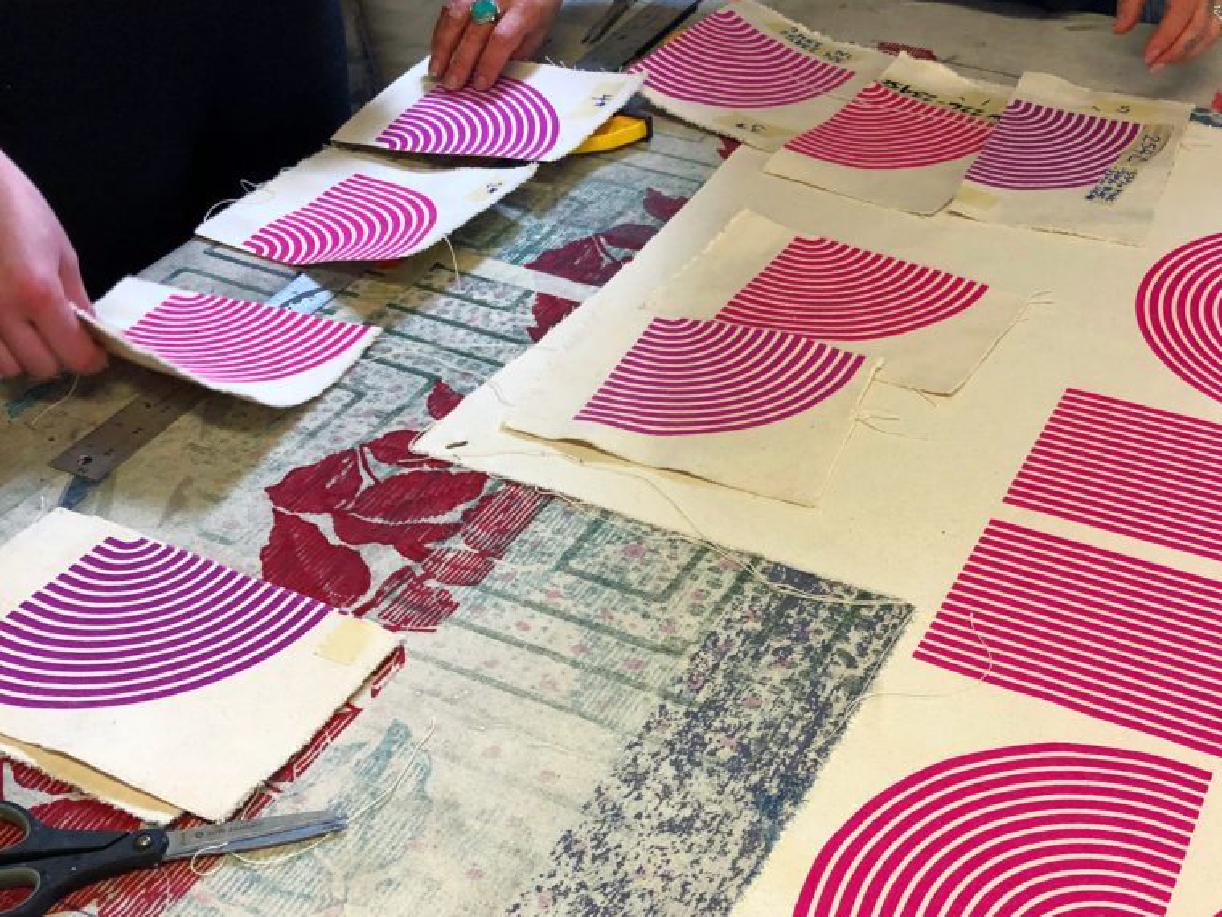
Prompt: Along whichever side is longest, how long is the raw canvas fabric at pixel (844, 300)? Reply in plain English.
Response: At its longest, the raw canvas fabric at pixel (844, 300) measures roughly 20 centimetres.

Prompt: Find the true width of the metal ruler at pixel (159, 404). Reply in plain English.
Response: The span of the metal ruler at pixel (159, 404) from edge to edge is 3 centimetres.

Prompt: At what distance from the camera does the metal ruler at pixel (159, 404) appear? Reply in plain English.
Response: The camera is separated from the metal ruler at pixel (159, 404) by 118 centimetres.

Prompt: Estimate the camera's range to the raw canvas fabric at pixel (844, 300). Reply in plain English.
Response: The raw canvas fabric at pixel (844, 300) sits 126 centimetres from the camera.

